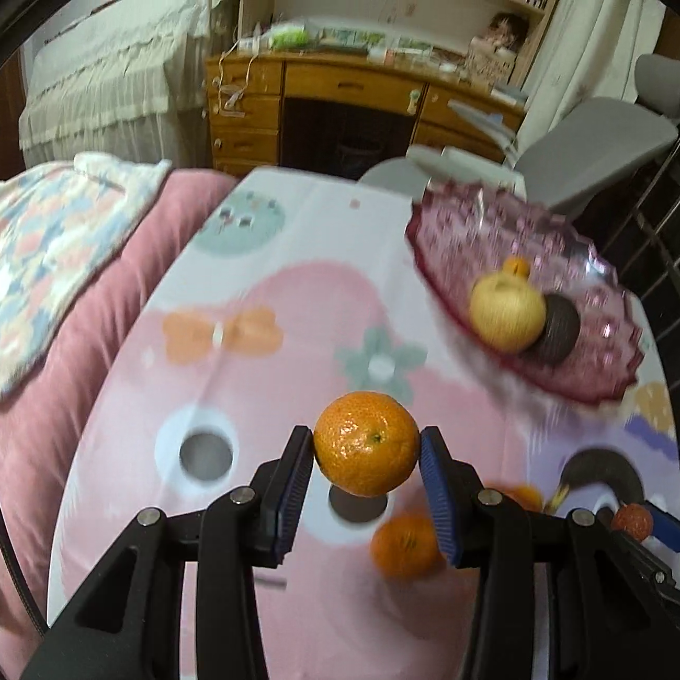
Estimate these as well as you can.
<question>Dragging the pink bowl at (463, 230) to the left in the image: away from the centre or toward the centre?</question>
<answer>Toward the centre</answer>
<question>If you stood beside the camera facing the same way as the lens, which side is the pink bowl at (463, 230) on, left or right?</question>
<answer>Right</answer>
